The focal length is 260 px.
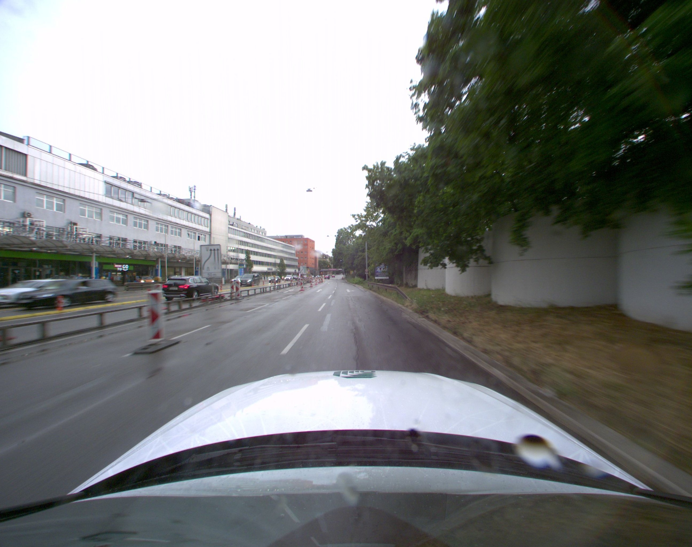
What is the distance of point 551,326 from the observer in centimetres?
527

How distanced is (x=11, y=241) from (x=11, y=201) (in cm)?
1035

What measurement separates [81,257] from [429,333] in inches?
1937

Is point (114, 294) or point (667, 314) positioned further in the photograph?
point (114, 294)

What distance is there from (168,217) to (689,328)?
2551 inches

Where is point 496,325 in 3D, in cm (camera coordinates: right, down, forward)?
(354, 128, 627)

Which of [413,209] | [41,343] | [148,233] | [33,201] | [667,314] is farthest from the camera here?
[148,233]

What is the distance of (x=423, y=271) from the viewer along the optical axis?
58.1 ft

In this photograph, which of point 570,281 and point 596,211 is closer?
point 596,211

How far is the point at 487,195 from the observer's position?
20.6 feet

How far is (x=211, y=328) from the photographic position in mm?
7571

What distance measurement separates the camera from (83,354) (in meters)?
5.28

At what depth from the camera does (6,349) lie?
5.77 m

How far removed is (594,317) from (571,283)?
1.84 m

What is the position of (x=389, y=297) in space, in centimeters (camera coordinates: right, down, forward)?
(233, 151, 1566)

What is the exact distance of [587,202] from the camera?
5409 millimetres

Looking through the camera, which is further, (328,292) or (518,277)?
(328,292)

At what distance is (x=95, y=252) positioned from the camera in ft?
103

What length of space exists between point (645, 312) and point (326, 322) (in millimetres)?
7121

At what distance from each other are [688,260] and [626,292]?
10.9 feet

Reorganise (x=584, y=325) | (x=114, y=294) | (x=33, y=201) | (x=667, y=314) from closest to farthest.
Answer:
(x=667, y=314)
(x=584, y=325)
(x=114, y=294)
(x=33, y=201)

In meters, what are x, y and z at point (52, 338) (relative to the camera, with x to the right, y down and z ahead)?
(-7.68, 1.69, 6.66)

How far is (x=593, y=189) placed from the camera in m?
4.18
